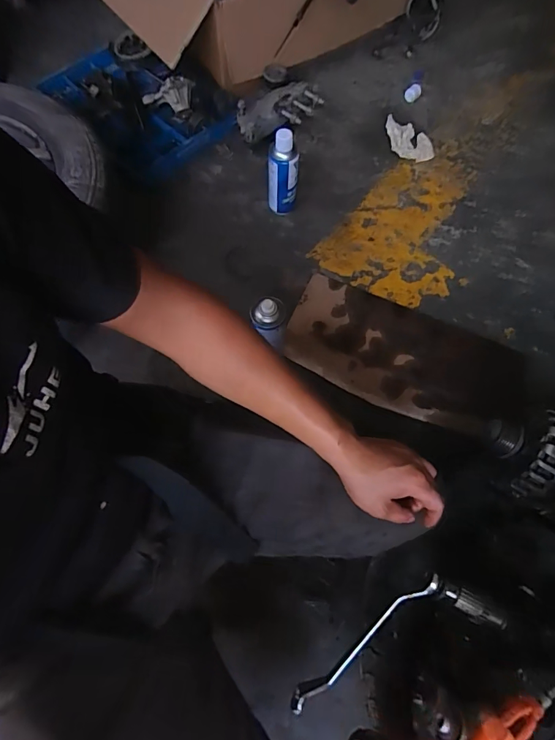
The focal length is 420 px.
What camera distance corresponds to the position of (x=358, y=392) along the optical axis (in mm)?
853

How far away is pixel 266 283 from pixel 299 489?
589 millimetres

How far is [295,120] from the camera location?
101.8 cm

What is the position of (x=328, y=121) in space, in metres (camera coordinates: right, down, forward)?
(0.138, -0.671, 1.125)

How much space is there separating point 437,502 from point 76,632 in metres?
0.378

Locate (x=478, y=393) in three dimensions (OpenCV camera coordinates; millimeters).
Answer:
(402, 47, 834)

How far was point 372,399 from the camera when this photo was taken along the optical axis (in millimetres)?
844

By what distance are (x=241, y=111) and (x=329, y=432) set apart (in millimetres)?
957

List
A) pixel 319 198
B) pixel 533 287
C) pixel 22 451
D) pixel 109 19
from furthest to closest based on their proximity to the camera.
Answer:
pixel 109 19 > pixel 319 198 > pixel 533 287 > pixel 22 451

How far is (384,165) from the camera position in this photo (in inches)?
43.03

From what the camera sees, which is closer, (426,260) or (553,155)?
(426,260)

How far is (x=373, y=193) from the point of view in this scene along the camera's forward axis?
105.8 centimetres

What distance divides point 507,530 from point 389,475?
0.250 metres

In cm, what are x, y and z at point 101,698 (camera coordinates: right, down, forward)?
(-16.5, 30.8, 39.1)

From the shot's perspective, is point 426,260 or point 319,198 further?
point 319,198

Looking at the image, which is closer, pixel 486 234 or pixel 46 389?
pixel 46 389

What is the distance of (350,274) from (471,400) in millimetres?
382

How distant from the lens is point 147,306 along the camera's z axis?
0.360 m

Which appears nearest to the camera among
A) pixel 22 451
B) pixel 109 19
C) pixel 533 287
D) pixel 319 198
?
pixel 22 451

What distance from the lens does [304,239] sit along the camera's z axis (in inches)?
39.50

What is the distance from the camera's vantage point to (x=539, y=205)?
3.399 feet

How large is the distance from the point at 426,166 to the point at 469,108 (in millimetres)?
248

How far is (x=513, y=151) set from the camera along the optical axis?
1117 mm
